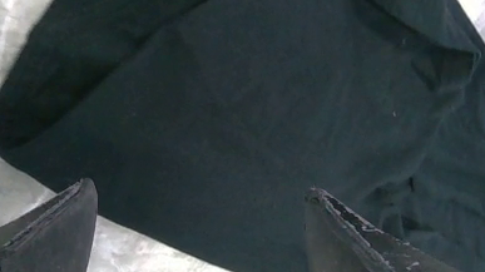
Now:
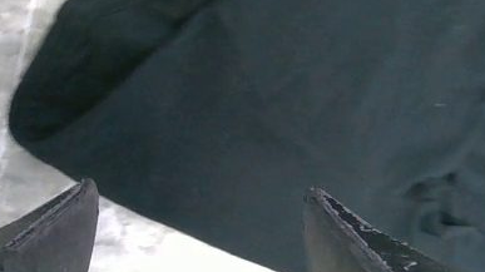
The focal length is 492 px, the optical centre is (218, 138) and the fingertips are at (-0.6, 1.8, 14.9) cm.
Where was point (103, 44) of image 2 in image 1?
[71, 60]
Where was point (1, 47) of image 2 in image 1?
out of view
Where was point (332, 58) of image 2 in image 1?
[286, 70]
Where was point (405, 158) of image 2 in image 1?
[365, 164]
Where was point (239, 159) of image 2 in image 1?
[205, 167]
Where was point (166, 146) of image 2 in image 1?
[135, 154]
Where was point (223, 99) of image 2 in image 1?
[186, 110]
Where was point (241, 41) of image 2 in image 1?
[200, 56]
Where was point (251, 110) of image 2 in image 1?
[213, 120]
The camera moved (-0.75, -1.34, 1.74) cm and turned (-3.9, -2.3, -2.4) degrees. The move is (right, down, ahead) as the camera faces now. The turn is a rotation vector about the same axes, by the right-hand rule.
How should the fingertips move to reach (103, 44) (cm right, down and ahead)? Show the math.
In image 1: (71, 60)
Lens distortion: small
Corrected for the turn = (71, 60) rotated by (3.9, 2.3, 2.4) degrees = (95, 21)
Parallax in y = 21 − 44 = -23 px
Pixels from centre = 21 − 138 = -117 px
Depth = (focal length × move down − pixels from centre × move ahead) / parallax = (492 × (-1.34) − (-117) × 1.74) / (-23) = (-659.28 − (-203.58)) / (-23) = -455.7 / (-23) = 19.8 cm
Right of the camera = (x − centre x) × depth / focal length = (103 − 218) × 19.8 / 492 = -4.6 cm
Down from the camera = (y − centre y) × depth / focal length = (44 − 138) × 19.8 / 492 = -3.8 cm
From the fingertips = (right, down, depth) − fingertips = (-4.6, -3.8, 19.8) − (-0.6, 1.8, 14.9) = (-4.0, -5.6, 4.9) cm
Between the fingers? no
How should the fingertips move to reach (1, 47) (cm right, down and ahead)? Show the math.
In image 1: out of view, so can't triangulate
Depth ≈ 18.2 cm
Right of the camera = (x − centre x) × depth / focal length = (1 − 218) × 18.2 / 492 = -8.0 cm
Down from the camera = (y − centre y) × depth / focal length = (47 − 138) × 18.2 / 492 = -3.4 cm
From the fingertips = (right, down, depth) − fingertips = (-8.0, -3.4, 18.2) − (-0.6, 1.8, 14.9) = (-7.4, -5.2, 3.3) cm
Between the fingers? no
